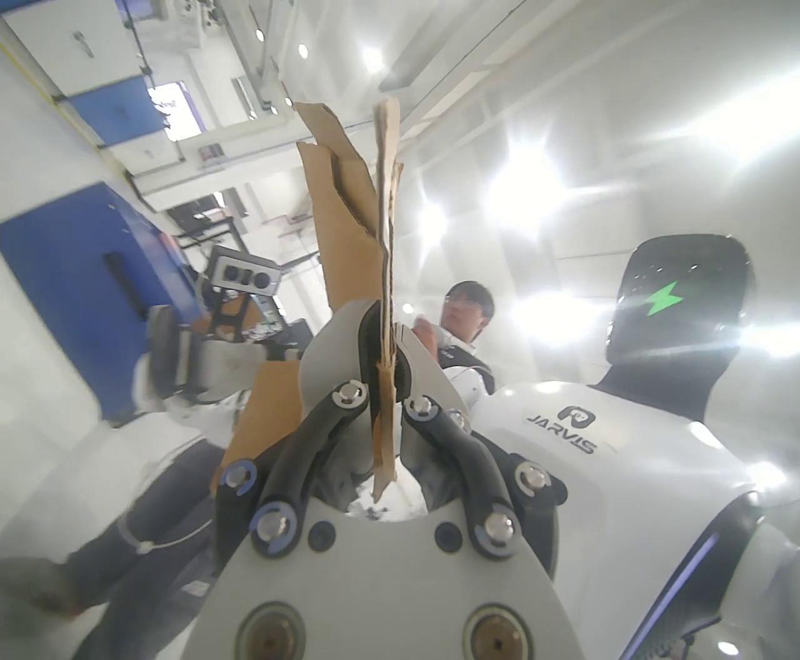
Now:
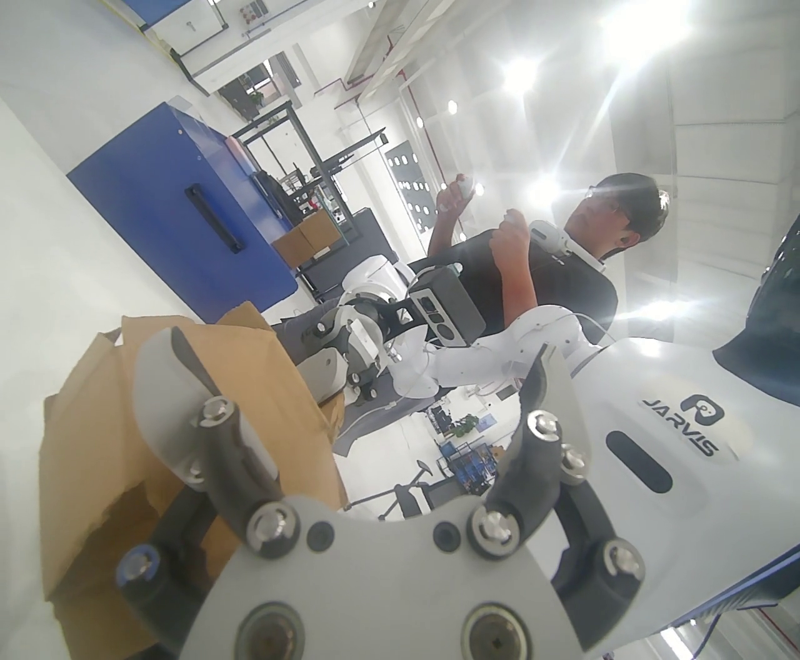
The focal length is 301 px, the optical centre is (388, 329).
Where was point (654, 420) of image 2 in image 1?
[538, 433]
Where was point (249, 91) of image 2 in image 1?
[197, 216]
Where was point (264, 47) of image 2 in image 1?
[216, 181]
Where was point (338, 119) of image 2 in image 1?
[281, 245]
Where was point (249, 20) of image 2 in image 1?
[205, 158]
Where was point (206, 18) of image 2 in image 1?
[165, 150]
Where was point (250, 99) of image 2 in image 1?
[197, 221]
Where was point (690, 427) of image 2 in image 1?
[568, 432]
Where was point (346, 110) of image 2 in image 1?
[289, 240]
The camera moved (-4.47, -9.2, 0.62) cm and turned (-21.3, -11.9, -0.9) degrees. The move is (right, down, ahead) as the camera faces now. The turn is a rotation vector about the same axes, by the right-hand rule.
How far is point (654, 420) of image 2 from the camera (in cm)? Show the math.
In image 1: (538, 433)
Lens distortion: too large to triangulate
Estimated depth ≈ 28.4 cm
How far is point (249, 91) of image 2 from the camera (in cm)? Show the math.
In image 1: (197, 216)
Lens distortion: too large to triangulate
Estimated depth ≈ 571.0 cm
